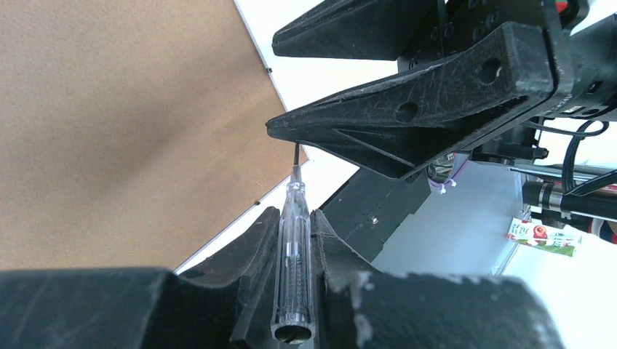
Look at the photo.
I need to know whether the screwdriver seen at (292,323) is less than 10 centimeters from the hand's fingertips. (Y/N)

Y

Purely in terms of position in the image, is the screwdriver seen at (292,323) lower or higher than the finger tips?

lower

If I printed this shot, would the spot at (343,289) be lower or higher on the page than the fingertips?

lower

